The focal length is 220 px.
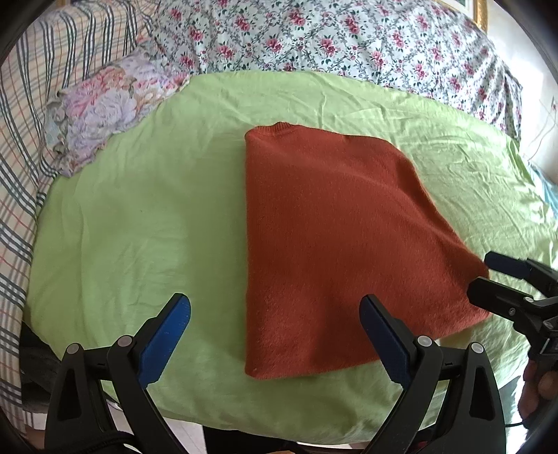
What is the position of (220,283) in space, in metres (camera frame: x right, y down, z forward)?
(-0.050, 0.045, 0.191)

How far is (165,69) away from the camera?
44.4cm

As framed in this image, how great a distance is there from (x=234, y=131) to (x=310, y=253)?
0.949 feet

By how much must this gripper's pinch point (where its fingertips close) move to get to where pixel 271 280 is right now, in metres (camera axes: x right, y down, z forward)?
(-0.003, 0.002, 0.037)

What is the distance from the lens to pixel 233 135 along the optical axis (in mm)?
350

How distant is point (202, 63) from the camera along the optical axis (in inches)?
18.71

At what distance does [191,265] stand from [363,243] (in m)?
0.166

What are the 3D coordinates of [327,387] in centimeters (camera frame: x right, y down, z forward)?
(4.3, 12.3, 13.9)

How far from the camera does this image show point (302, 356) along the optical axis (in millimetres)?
137

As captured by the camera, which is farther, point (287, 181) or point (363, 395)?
point (287, 181)

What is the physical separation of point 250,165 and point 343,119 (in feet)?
0.896

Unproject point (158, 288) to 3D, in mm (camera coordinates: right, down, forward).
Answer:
(-115, 53, 185)

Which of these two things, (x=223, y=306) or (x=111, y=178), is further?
(x=111, y=178)

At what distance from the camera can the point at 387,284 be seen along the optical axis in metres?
0.165

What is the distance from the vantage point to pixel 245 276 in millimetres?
196

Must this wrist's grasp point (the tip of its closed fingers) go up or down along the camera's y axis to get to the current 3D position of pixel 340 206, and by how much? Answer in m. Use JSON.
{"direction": "up", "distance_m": 0.062}

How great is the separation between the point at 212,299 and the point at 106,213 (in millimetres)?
221

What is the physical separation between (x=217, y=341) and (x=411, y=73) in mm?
785

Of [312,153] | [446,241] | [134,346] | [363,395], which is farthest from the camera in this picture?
[312,153]

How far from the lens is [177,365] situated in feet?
0.478

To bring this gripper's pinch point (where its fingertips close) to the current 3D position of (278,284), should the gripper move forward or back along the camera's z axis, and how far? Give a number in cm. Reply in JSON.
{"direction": "forward", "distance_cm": 3.5}

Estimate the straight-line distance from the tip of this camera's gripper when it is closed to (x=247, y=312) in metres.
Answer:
0.044

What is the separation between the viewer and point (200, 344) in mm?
158

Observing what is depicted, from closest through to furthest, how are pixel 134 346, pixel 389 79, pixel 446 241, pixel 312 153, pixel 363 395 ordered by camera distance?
pixel 134 346 < pixel 363 395 < pixel 446 241 < pixel 312 153 < pixel 389 79

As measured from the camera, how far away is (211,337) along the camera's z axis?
0.162 m

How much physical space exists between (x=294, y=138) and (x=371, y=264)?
21.9 cm

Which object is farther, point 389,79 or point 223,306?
point 389,79
